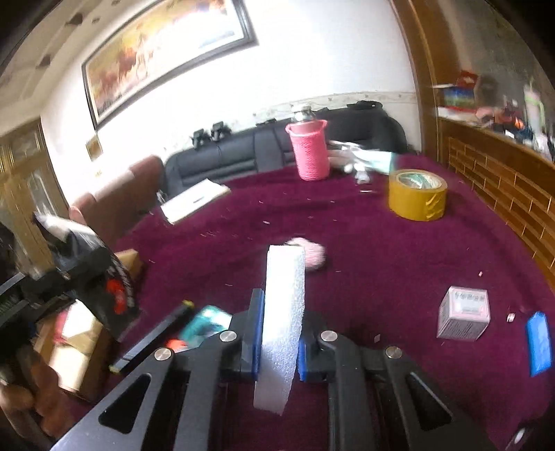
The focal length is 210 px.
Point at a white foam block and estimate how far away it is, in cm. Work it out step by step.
Location: (283, 312)
Opposite edges: (262, 328), (301, 331)
Apparent span = √((301 − 262)² + (331 − 328)²) = 39 px
True span ≈ 1.5 cm
Distance from the camera = focal length × true span / apparent span = 210 × 1.5 / 39 = 8.1 cm
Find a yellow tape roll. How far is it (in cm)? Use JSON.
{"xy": [416, 198], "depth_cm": 27.0}
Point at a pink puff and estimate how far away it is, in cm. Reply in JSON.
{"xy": [312, 255], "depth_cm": 25.6}
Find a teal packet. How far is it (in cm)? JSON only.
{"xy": [205, 324], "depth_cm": 21.1}
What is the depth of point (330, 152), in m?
0.479
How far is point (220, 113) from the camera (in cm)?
146.5
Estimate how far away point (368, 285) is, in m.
0.221
